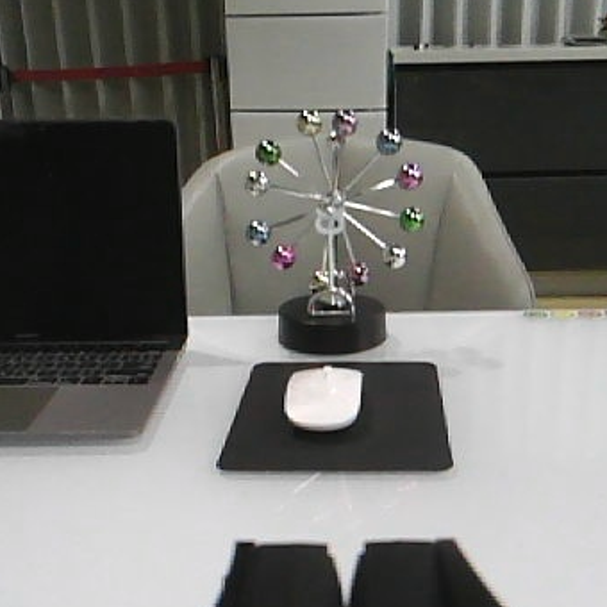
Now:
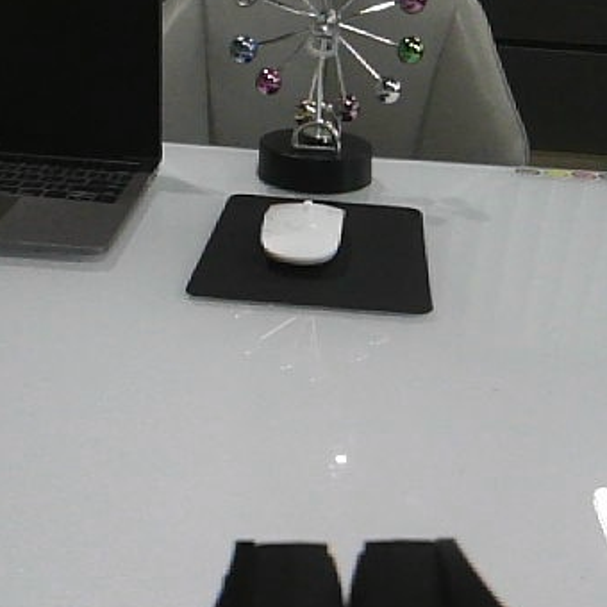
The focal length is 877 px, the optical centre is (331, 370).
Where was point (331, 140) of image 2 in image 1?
[345, 304]
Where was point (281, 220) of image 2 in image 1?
[302, 388]
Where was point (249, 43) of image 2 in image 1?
[262, 227]
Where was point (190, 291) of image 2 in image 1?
[221, 466]
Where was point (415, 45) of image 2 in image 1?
[415, 215]
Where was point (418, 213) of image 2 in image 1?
[433, 366]
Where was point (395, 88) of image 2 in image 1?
[400, 254]
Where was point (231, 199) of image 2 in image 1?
[255, 368]
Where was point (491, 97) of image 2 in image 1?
[493, 247]
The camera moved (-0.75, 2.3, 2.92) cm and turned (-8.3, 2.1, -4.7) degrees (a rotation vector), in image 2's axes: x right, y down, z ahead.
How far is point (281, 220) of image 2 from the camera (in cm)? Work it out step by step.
Match in image 1: (302, 388)
Lens distortion: small
With the camera's turn undone = (302, 388) rotated by (8.3, -2.1, 4.7) degrees = (273, 257)
Disparity in y = 257 - 220 = 37 px
Pixels from centre = 257 - 370 = -113 px
Depth = (focal length · move down - pixels from centre · move ahead) / disparity = (877 · 2.3 - (-113) · 2.92) / 37 = (2017.1 - (-329.96)) / 37 = 2347.06 / 37 = 63.4 cm
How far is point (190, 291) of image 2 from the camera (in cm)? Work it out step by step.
Match in image 1: (221, 466)
Lens distortion: small
With the camera's turn undone = (221, 466) rotated by (8.3, -2.1, 4.7) degrees = (186, 328)
Disparity in y = 328 - 291 = 37 px
Pixels from centre = 328 - 370 = -42 px
Depth = (focal length · move down - pixels from centre · move ahead) / disparity = (877 · 2.3 - (-42) · 2.92) / 37 = (2017.1 - (-122.64)) / 37 = 2139.74 / 37 = 57.8 cm
